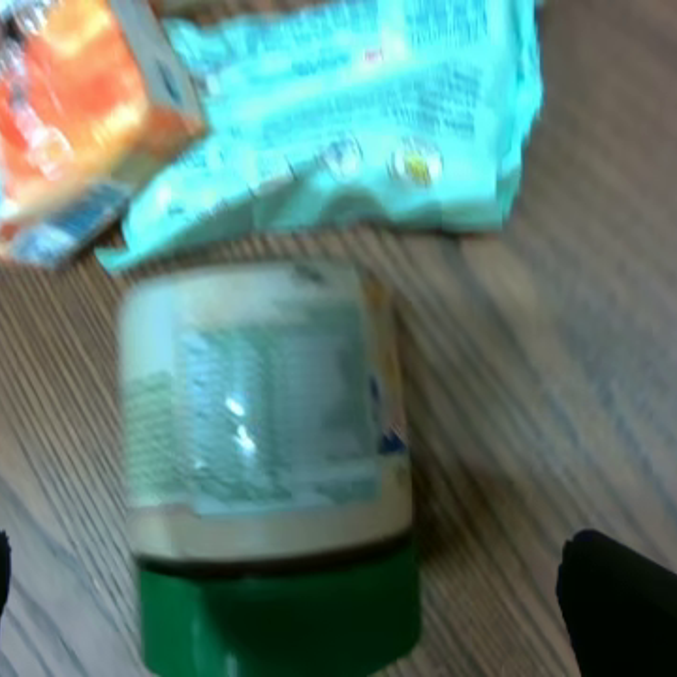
> Direction check: does moving the orange packet @ 85,121 to the green-lidded white jar mean going left or right in the image?
right
> Horizontal direction for moving the orange packet @ 85,121 to the green packet @ 373,94? (left/right)
right
> Considering only the vertical axis of the image, is the green-lidded white jar down or up from the green packet @ 373,94?
down
> The green-lidded white jar stays where it is. Does the orange packet @ 85,121 need to move up or down in the image to get there?
down
